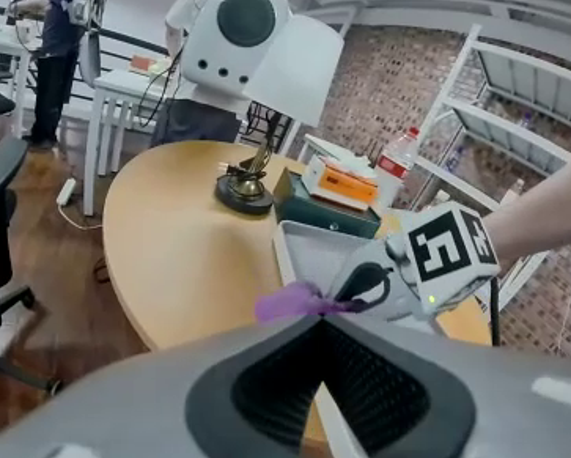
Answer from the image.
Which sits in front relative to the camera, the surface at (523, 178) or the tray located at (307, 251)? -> tray located at (307, 251)
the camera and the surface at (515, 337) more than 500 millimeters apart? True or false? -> true
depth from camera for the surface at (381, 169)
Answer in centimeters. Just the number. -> 64.8
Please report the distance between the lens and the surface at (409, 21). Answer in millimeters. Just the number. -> 1727
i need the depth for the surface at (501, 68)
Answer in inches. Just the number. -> 34.7
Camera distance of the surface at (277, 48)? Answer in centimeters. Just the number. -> 32.9
